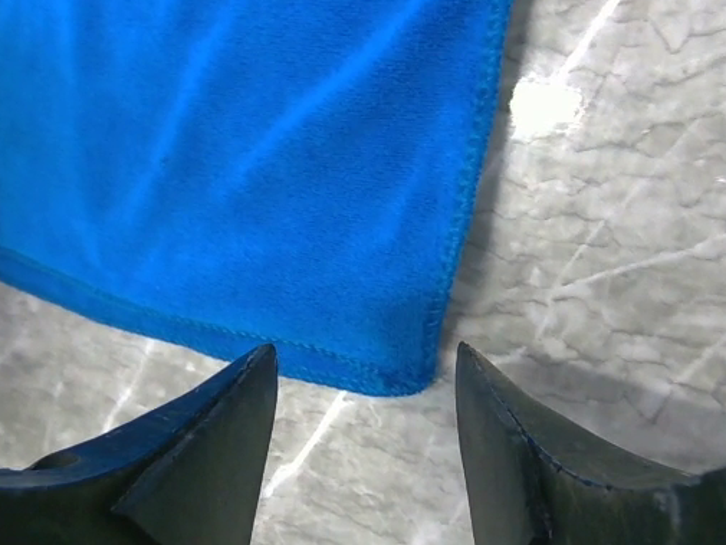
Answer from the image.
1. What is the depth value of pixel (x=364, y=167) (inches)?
6.8 inches.
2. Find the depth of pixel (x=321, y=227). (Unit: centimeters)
18.3 centimeters.
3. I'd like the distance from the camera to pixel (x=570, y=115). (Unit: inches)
5.9 inches.
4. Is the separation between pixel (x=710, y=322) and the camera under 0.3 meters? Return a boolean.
True
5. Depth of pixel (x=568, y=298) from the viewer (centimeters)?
15.4 centimeters.
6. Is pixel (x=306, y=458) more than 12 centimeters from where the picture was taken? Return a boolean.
True
